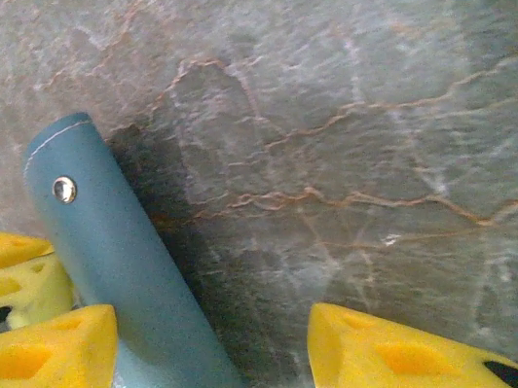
- Pulling the card holder at column 119, row 260 toward the side edge of the photo it's closest to: right or left?
= left
- If the photo were rotated a quarter turn counterclockwise, would the card holder at column 119, row 260 end up nearer the bottom or top?
= bottom
- When the stud is dragged toward the photo's centre, which side of it leads, left or right?
= right
- If the camera panned left, would the stud's distance from the centre of the view grow?
= no
